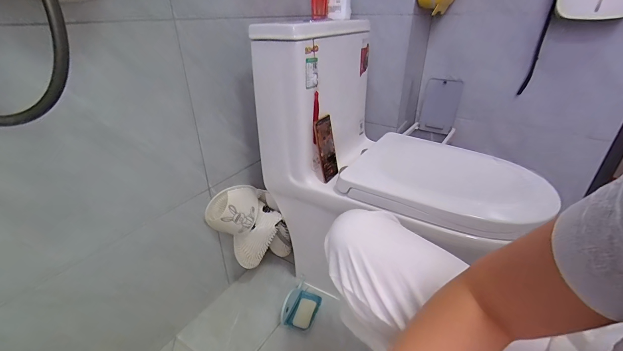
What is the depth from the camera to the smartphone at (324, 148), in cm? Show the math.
Edge pixels: (320, 118), (329, 181)
Real size across the view ≈ 16.4 cm
Size in pixels = √((329 - 320)² + (181 - 118)²) = 64 px
Focal length ≈ 300 px
Depth = focal length · real size / size in pixels = 300 · 16.4 / 64 = 76.9 cm
